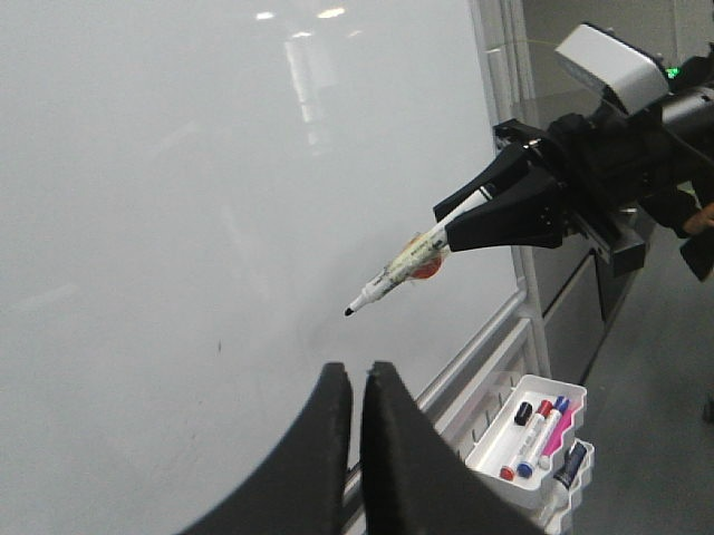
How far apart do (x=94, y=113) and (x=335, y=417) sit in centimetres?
26.2

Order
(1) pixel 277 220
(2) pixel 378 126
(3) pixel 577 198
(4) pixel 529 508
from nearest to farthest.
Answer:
(3) pixel 577 198 < (1) pixel 277 220 < (2) pixel 378 126 < (4) pixel 529 508

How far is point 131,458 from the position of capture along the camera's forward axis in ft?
1.010

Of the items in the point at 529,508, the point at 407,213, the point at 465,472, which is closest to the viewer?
the point at 465,472

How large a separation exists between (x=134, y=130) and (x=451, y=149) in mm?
368

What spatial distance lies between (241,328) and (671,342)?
2145mm

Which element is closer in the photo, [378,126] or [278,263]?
[278,263]

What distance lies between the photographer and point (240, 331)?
36.8 centimetres

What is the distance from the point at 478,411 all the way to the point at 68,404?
497 mm

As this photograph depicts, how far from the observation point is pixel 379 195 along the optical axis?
49.4 centimetres

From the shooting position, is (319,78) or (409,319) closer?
(319,78)

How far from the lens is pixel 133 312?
12.14 inches

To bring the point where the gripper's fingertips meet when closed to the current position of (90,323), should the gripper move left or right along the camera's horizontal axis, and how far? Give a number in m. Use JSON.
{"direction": "left", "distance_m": 0.139}

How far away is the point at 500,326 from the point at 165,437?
18.54 inches

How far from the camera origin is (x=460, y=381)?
62.4 centimetres

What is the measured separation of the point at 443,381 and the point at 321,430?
0.516 m

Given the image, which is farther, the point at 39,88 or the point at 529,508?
the point at 529,508

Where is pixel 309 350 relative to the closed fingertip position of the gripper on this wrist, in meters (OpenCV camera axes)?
(-0.037, 0.048, 0.305)

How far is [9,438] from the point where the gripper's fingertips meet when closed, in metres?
0.225

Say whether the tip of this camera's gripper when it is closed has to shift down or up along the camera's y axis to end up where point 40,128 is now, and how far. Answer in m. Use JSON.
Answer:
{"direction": "up", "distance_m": 0.090}

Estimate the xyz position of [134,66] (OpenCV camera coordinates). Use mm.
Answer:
(-124, -99, 307)

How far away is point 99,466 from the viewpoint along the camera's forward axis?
0.294 meters

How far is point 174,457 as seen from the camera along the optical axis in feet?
1.080

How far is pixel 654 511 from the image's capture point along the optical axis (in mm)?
1418

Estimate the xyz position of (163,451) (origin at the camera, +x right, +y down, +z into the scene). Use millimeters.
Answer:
(-113, 121, 323)

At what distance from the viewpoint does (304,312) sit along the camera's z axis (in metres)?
0.417

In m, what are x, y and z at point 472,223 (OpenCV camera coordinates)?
(0.072, -0.014, 0.344)
